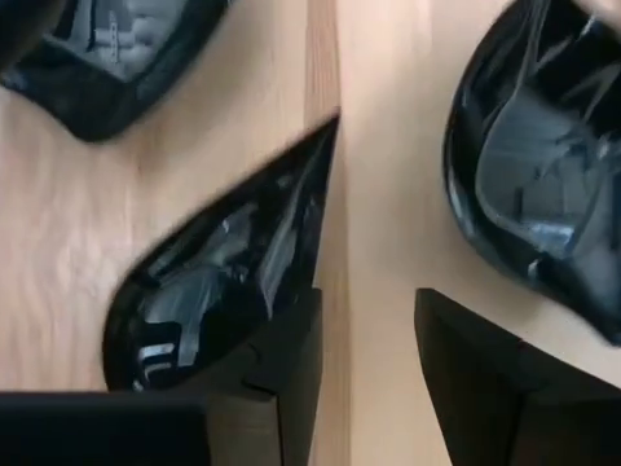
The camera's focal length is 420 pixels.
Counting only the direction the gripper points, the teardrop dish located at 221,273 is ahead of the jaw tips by 1.6 centimetres.
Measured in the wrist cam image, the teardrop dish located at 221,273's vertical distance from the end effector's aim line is 0.3 centimetres up.
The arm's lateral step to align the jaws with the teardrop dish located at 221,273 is 4.3 centimetres to the left.
